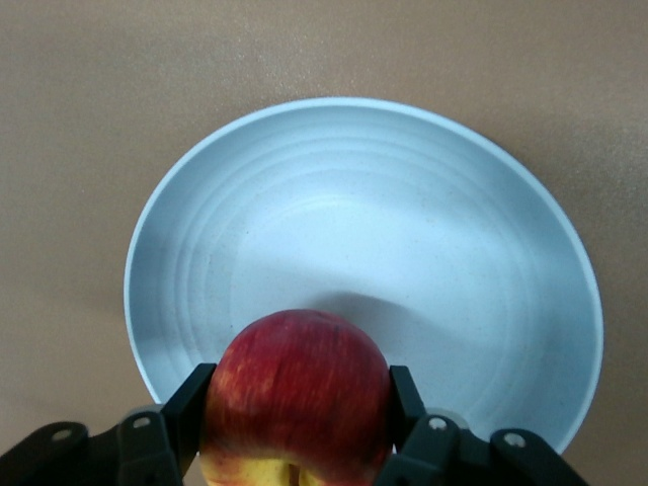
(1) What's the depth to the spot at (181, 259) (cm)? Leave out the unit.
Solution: 18.4
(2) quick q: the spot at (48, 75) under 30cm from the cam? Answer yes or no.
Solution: Yes.
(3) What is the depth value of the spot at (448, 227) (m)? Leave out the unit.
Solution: 0.159
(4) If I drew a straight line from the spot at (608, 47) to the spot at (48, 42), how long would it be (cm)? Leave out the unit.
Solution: 23.1
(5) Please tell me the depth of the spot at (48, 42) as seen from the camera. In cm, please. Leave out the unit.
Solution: 17.8
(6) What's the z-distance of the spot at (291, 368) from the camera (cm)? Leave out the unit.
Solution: 12.5
